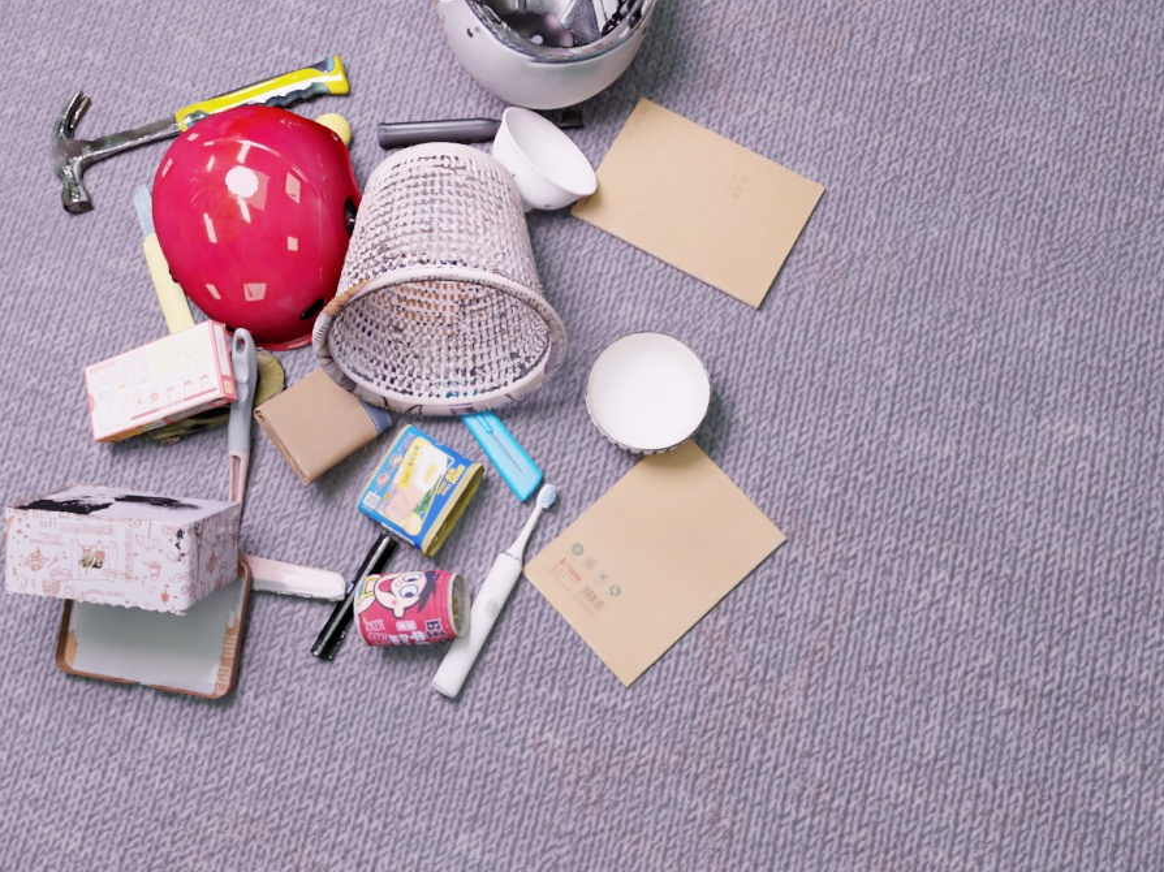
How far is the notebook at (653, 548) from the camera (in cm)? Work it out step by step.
Edge pixels: (571, 628), (733, 481)
True size parallel to the image plane: about 20.7 cm
Size in the image = sqrt((733 - 571)^2 + (628 - 481)^2) = 219 px
Focal length: about 1190 px
Distance from the camera = focal length * true size / size in the image = 1190 * 20.7 / 219 = 112.5 cm
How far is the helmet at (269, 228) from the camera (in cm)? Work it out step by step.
Edge pixels: (261, 105), (263, 348)
True size parallel to the image plane: about 23.6 cm
Size in the image = sqrt((263 - 261)^2 + (348 - 105)^2) = 243 px
Distance from the camera = focal length * true size / size in the image = 1190 * 23.6 / 243 = 115.6 cm
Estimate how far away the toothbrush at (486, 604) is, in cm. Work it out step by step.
Edge pixels: (551, 484), (440, 694)
True size parallel to the image plane: about 22.5 cm
Size in the image = sqrt((551 - 440)^2 + (694 - 484)^2) = 238 px
Distance from the camera = focal length * true size / size in the image = 1190 * 22.5 / 238 = 112.5 cm
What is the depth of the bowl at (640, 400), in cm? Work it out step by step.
Edge pixels: (584, 395), (711, 394)
True size parallel to the image plane: about 12.1 cm
Size in the image = sqrt((711 - 584)^2 + (395 - 394)^2) = 127 px
Distance from the camera = focal length * true size / size in the image = 1190 * 12.1 / 127 = 113.4 cm
